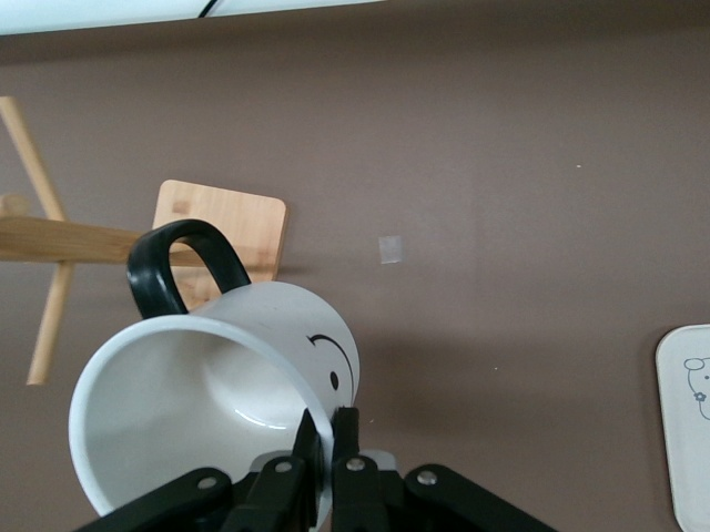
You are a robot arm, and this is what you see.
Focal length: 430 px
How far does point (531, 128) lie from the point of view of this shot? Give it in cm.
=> I'd say 46 centimetres.
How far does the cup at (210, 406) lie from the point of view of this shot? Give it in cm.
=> I'd say 21 centimetres.
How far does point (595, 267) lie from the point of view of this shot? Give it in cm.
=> I'd say 45 centimetres.
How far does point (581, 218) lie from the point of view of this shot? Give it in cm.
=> I'd say 45 centimetres.
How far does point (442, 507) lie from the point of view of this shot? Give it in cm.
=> I'd say 10 centimetres.
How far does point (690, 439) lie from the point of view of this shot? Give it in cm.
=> I'd say 43 centimetres.
